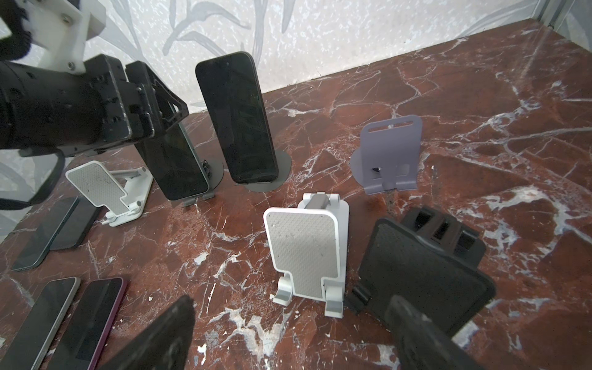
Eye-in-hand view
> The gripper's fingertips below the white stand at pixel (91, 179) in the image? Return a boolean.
true
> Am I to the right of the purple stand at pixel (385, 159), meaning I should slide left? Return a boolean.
false
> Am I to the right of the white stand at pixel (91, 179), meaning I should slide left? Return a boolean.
true
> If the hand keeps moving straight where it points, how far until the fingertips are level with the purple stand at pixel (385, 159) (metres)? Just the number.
0.157
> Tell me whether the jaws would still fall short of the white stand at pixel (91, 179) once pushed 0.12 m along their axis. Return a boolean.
true
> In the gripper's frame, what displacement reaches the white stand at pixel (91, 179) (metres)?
0.313 left / 0.053 down / 0.246 forward
